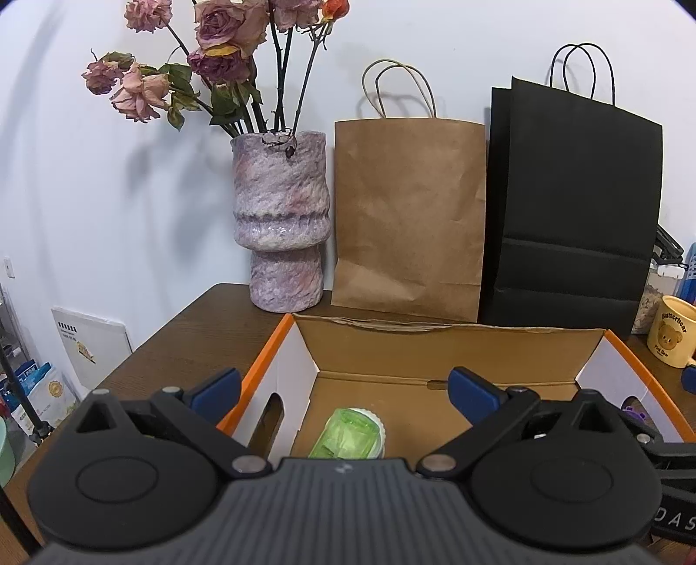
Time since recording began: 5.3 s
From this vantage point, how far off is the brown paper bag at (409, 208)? 40 centimetres
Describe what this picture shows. A black gripper with blue fingertips reaches over an open cardboard box holding a green item, with a brown paper bag, a black paper bag and a vase of roses on the dark wooden surface behind it.
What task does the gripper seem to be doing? Picking or placing an item in a box
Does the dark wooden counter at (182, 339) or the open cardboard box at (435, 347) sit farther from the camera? the dark wooden counter
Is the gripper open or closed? The gripper is open, with its two blue-tipped fingers wide apart.
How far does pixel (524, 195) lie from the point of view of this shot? 33 centimetres
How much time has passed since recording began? 5.3 seconds
